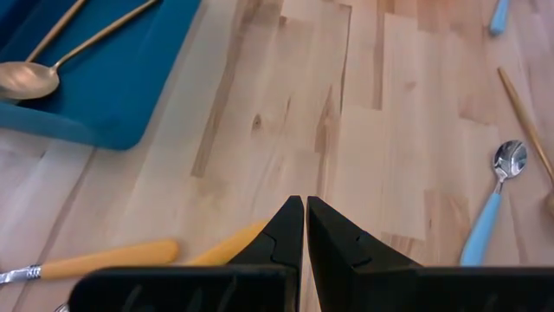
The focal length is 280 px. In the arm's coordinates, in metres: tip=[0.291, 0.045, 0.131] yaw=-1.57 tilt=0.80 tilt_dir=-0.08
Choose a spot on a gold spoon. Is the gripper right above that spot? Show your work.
Gold spoon: pixel (29, 81)
Going straight down, the gripper lands at: (279, 253)
Offset right in the image ≈ -0.230 m
Offset up in the image ≈ 0.144 m
Image right, in the arm's axes = (cos(yaw), sin(yaw)) = (cos(-1.57), sin(-1.57)) = (0.001, -1.000)
Image up, in the arm's axes = (-sin(yaw), cos(yaw)) = (1.000, 0.001)
Move = offset right * image right + offset up * image up = -0.230 * (0.001, -1.000) + 0.144 * (1.000, 0.001) = (0.144, 0.230) m
Goal = tip + move = (0.291, 0.045) + (0.144, 0.230) = (0.435, 0.275) m
Length of the move = sqrt(0.144^2 + 0.230^2) = 0.271 m
Lined up (within 0.02 m)? 0.271 >= 0.02, so no
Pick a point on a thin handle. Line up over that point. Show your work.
Thin handle: pixel (157, 252)
Going straight down, the gripper lands at: (279, 253)
Offset right in the image ≈ -0.098 m
Offset up in the image ≈ -0.001 m
Image right, in the arm's axes = (cos(yaw), sin(yaw)) = (cos(-1.57), sin(-1.57)) = (0.001, -1.000)
Image up, in the arm's axes = (-sin(yaw), cos(yaw)) = (1.000, 0.001)
Move = offset right * image right + offset up * image up = -0.098 * (0.001, -1.000) + (-0.001) * (1.000, 0.001) = (-0.001, 0.098) m
Goal = tip + move = (0.291, 0.045) + (-0.001, 0.098) = (0.290, 0.143) m
Length of the move = sqrt((-0.001)^2 + 0.098^2) = 0.098 m
Lined up to begin with (within 0.02 m)? 0.098 >= 0.02, so no
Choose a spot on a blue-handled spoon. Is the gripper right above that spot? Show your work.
Blue-handled spoon: pixel (511, 156)
Going straight down, the gripper lands at: (279, 253)
Offset right in the image ≈ 0.233 m
Offset up in the image ≈ 0.092 m
Image right, in the arm's axes = (cos(yaw), sin(yaw)) = (cos(-1.57), sin(-1.57)) = (0.001, -1.000)
Image up, in the arm's axes = (-sin(yaw), cos(yaw)) = (1.000, 0.001)
Move = offset right * image right + offset up * image up = 0.233 * (0.001, -1.000) + 0.092 * (1.000, 0.001) = (0.092, -0.233) m
Goal = tip + move = (0.291, 0.045) + (0.092, -0.233) = (0.383, -0.188) m
Length of the move = sqrt(0.092^2 + (-0.233)^2) = 0.251 m
Lined up (within 0.02 m)? 0.251 >= 0.02, so no
